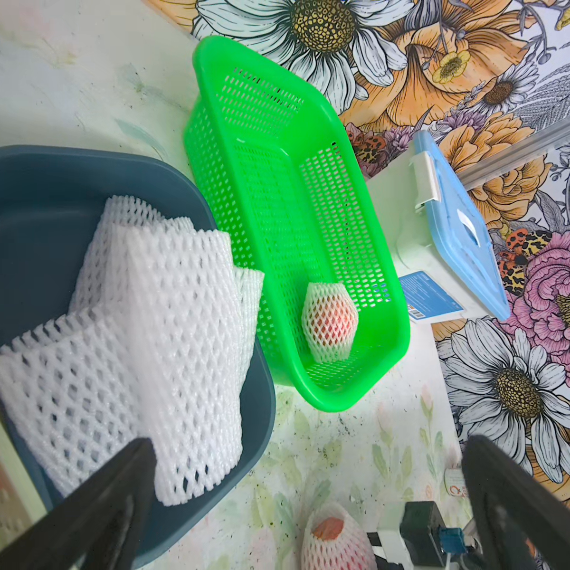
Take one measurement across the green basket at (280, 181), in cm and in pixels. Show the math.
Real size ≈ 37.6 cm
Edges: (222, 37), (365, 393)
Size in pixels = √((365 − 222)² + (393 − 37)²) = 384 px
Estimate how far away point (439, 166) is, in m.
0.530
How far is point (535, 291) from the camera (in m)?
0.733
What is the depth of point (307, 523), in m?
0.342
